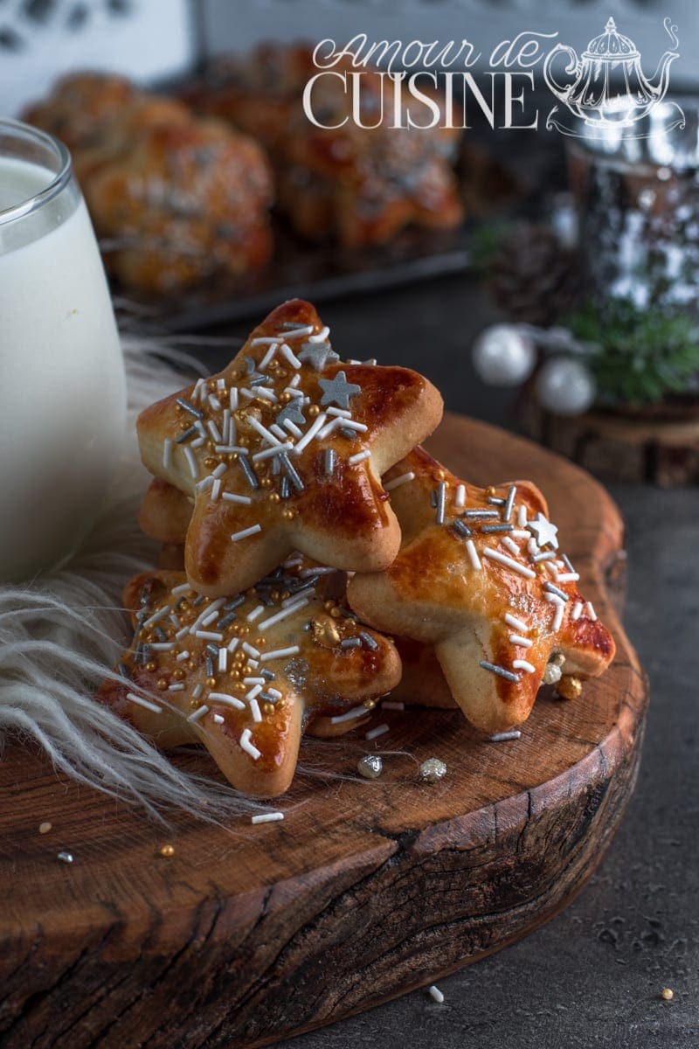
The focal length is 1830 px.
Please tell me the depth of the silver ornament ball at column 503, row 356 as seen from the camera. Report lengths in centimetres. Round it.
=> 64 cm.
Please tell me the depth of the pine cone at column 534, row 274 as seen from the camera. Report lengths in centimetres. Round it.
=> 68 cm.
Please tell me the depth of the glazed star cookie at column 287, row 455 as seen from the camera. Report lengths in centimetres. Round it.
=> 45 cm.
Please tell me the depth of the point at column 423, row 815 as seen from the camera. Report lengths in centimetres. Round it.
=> 44 cm.
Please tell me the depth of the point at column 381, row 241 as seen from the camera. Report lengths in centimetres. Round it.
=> 79 cm.
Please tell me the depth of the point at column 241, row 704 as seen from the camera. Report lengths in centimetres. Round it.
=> 45 cm.
